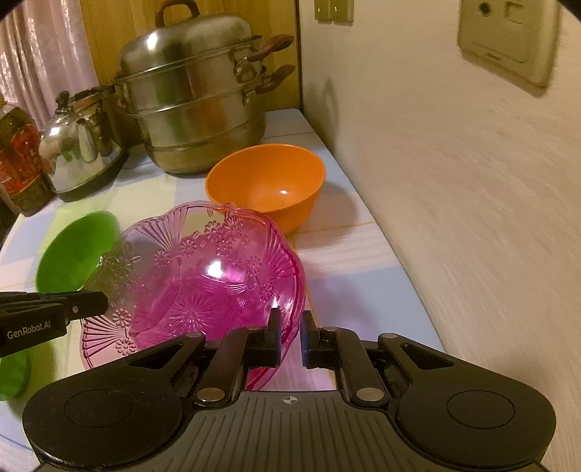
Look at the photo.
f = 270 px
Query: camera to the point at (185, 354) distance pls
Report lengths in metres. Digits only.
Result: 0.075
Query: What's the distance between the point at (185, 354) and the point at (483, 67), in metres? Digits only.
Result: 0.238
Query: Checking: how far is the point at (248, 86) from my camera right now, in metres? Digits only.
Result: 0.382
Query: Please report the distance between the lens and the point at (469, 260). Report lengths in metres. Digits only.
Result: 0.194
